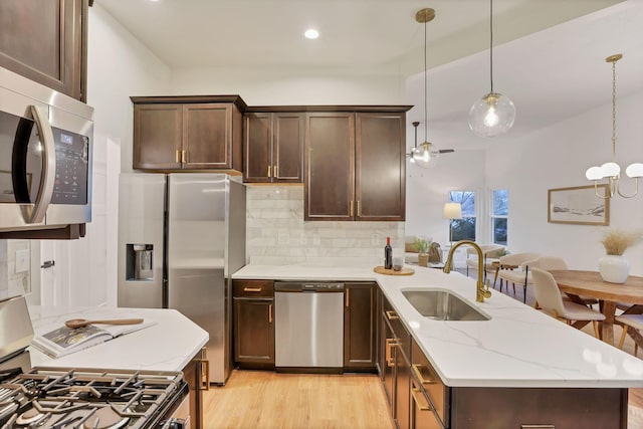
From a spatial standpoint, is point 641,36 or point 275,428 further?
point 641,36

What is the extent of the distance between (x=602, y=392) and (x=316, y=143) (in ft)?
8.49

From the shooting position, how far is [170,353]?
123 centimetres

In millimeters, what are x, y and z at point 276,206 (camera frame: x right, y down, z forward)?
(-474, -85, 3424)

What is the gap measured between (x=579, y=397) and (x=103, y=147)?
3336 mm

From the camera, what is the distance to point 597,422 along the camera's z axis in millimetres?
1142

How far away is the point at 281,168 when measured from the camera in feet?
10.3

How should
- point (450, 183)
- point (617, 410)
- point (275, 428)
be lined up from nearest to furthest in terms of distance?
point (617, 410)
point (275, 428)
point (450, 183)

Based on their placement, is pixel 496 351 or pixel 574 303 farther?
pixel 574 303

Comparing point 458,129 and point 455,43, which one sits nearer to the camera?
point 455,43

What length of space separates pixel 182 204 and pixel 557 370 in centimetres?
259

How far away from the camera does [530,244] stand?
6309 millimetres

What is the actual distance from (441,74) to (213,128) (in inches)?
102

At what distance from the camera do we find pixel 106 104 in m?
2.60

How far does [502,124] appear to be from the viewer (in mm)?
2201

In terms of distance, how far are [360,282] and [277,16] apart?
231 cm

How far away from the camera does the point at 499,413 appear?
1.14 m

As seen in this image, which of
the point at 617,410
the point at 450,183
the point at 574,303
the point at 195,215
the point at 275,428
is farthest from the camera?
the point at 450,183

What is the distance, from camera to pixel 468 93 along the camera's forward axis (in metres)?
4.29

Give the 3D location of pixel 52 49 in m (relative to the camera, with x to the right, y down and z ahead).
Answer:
(-0.86, -0.53, 1.03)

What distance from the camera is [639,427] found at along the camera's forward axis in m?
2.13

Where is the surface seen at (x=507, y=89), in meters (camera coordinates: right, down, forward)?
(2.38, -1.59, 4.11)

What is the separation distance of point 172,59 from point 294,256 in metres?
2.40
